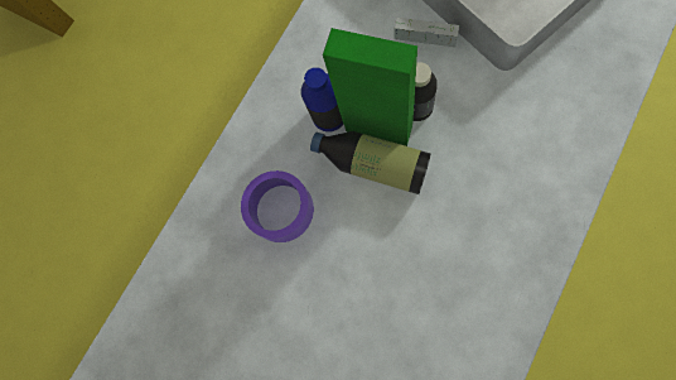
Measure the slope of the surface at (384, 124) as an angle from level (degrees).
90
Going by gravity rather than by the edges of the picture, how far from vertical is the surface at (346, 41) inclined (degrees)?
90
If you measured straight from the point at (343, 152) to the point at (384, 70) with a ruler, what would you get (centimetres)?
20
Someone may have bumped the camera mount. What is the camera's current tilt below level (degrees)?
76
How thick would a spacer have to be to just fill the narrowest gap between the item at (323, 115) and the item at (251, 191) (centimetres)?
9
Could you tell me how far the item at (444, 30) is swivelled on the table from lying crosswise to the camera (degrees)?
12
